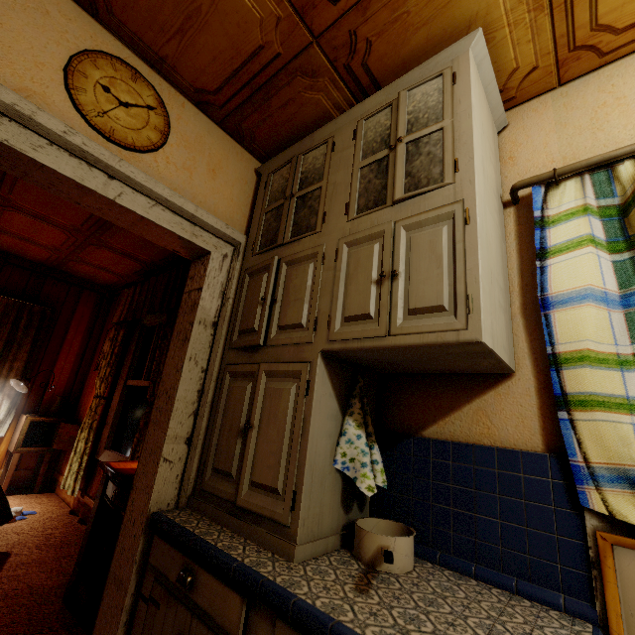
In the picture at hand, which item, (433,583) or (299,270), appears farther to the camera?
(299,270)

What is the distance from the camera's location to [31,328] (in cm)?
428

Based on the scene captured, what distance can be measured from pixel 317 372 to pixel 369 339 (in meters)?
0.26

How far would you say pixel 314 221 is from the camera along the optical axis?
5.27 ft

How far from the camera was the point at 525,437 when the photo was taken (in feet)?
3.91

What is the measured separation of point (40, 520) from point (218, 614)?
352cm

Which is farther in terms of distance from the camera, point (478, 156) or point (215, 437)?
point (215, 437)

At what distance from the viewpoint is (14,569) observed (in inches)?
91.0

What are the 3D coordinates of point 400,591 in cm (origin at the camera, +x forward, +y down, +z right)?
(96, 83, 25)

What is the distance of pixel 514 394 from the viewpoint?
49.4 inches

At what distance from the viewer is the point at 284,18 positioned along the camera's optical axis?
4.57ft

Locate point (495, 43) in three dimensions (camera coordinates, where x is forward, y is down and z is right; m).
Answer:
(1.39, -1.20, 0.78)

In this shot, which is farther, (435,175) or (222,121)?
(222,121)

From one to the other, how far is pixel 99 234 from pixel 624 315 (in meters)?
4.29

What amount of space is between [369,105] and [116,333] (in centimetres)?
394

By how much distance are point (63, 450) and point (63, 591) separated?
293cm

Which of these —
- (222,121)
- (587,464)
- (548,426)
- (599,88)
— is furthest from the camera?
(222,121)

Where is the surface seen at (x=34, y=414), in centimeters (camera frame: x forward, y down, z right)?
(410, 125, -366)

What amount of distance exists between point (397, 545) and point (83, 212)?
3715 mm

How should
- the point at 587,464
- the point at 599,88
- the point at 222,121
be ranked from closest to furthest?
1. the point at 587,464
2. the point at 599,88
3. the point at 222,121

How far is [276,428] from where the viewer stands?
130 centimetres

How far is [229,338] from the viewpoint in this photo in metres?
1.75

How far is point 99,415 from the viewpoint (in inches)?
156
